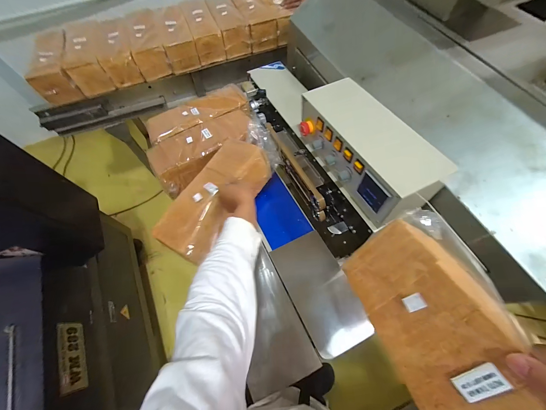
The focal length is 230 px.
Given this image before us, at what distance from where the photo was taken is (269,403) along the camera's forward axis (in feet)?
1.545

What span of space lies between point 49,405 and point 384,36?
1290 millimetres

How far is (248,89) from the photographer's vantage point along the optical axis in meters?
0.830

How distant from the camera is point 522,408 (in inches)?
7.78

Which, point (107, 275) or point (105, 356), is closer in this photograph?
point (105, 356)

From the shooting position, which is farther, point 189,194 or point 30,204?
point 30,204

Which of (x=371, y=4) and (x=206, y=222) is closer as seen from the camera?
(x=206, y=222)

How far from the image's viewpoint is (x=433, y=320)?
267mm

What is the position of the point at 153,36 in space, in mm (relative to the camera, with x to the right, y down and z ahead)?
(-509, -718, 978)

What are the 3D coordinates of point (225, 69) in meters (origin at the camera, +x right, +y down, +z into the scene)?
(-0.293, -0.824, 1.400)

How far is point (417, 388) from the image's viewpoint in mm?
265

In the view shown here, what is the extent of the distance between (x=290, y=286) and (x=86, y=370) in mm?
706

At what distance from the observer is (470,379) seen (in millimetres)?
226

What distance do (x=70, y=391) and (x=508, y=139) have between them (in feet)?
4.014

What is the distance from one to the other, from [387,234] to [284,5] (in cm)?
125.6

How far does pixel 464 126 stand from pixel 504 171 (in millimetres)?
116

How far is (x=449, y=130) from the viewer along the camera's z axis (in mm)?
487

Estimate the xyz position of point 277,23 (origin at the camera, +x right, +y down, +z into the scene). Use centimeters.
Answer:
(2.1, -82.2, 104.2)

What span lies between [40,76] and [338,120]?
3.479 feet

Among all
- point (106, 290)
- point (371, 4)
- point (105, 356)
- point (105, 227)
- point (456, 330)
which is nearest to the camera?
point (456, 330)

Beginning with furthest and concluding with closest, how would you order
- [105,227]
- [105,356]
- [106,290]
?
[105,227], [106,290], [105,356]

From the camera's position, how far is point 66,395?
62.4 centimetres

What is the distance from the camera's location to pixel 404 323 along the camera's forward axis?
0.289 meters
